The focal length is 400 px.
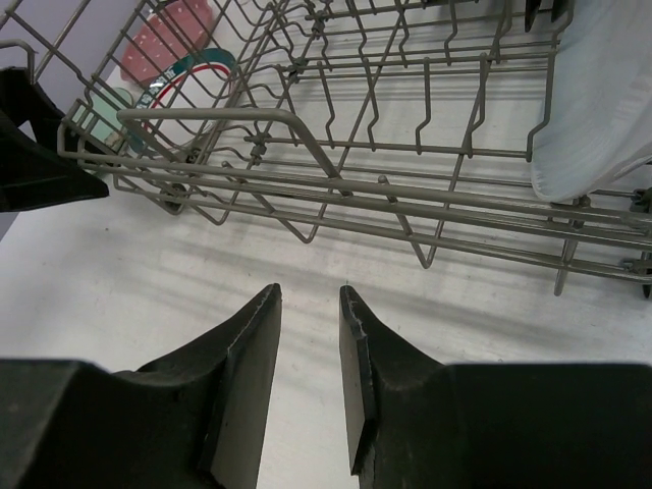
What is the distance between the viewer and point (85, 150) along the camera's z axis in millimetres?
405

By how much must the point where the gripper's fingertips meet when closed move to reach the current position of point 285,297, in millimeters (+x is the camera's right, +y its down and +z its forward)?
(-33, 29, 236)

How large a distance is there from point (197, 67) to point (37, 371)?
665 mm

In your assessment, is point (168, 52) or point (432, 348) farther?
point (168, 52)

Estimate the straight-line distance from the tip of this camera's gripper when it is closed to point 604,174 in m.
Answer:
0.15

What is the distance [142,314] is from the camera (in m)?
0.45

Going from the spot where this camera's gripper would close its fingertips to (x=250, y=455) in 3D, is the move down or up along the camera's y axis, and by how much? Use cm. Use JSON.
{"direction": "down", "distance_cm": 3.1}

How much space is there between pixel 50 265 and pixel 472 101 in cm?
59.3

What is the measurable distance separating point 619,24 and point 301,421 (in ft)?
1.15

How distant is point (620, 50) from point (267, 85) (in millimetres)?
395

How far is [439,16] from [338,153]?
0.647 feet

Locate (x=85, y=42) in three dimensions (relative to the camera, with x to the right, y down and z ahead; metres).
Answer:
(-0.461, -0.399, 0.754)

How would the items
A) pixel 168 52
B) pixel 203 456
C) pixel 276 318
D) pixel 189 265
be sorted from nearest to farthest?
pixel 203 456 → pixel 276 318 → pixel 189 265 → pixel 168 52

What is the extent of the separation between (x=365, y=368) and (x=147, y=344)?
0.42 metres

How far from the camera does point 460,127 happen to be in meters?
0.38

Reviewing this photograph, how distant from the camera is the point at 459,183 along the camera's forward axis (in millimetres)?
352

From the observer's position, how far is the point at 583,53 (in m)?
0.28

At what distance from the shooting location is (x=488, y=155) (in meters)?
0.34

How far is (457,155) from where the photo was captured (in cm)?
36.7

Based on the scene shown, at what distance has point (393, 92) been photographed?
42.6cm

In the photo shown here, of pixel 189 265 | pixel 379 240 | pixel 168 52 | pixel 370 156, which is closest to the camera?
pixel 379 240

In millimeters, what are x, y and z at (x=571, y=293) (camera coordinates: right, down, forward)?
(178, 31, 288)

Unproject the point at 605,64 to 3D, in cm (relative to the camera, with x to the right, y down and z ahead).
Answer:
(16.9, -11.3, 23.8)

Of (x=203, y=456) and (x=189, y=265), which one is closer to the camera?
(x=203, y=456)

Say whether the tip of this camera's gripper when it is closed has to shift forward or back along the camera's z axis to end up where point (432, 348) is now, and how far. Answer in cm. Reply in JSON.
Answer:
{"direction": "forward", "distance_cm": 16.1}

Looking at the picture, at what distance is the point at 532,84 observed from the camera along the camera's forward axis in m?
0.36
